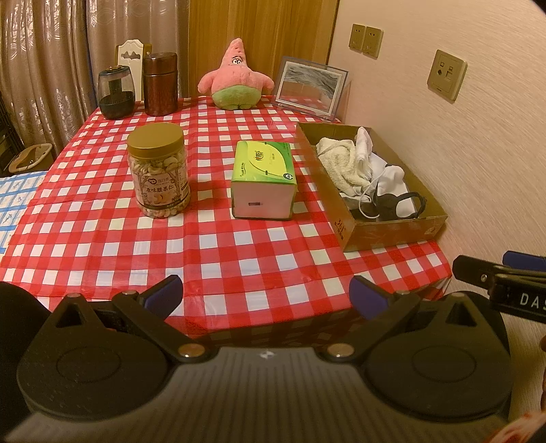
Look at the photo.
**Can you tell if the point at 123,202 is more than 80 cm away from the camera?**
no

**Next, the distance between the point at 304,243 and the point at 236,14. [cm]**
75.7 cm

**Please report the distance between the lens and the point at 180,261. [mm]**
351 mm

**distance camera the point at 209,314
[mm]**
296 mm

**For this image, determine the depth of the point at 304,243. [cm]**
39.5 cm

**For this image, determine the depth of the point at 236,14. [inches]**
24.9 in

